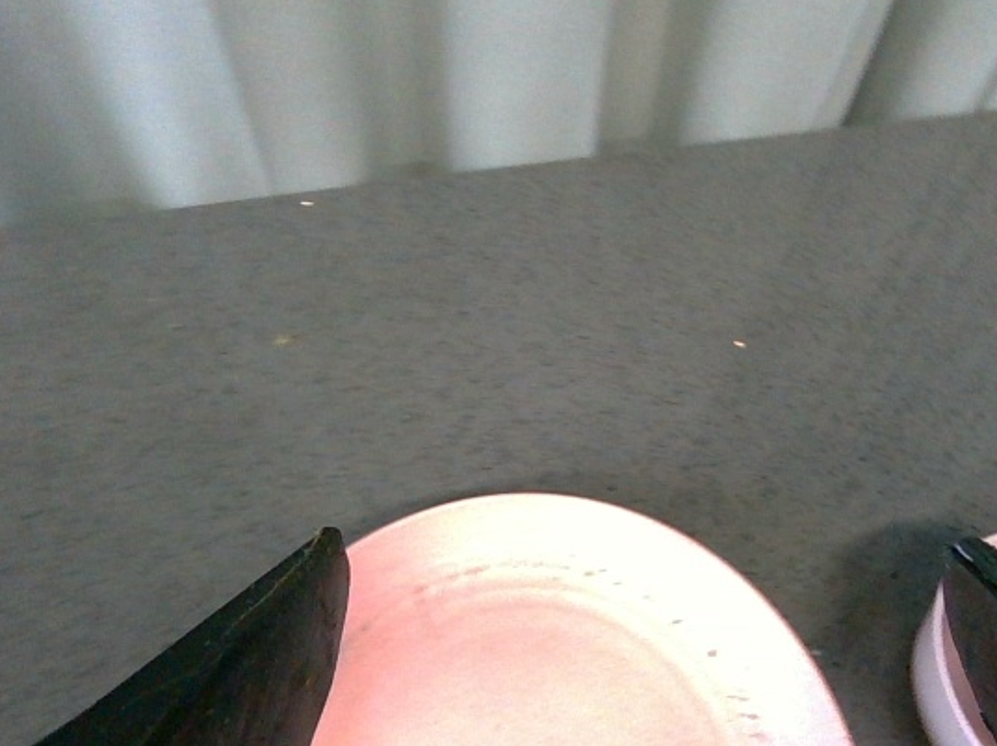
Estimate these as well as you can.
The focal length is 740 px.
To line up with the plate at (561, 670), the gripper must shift left.
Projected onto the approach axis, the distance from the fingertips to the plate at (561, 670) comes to 12.0 centimeters.
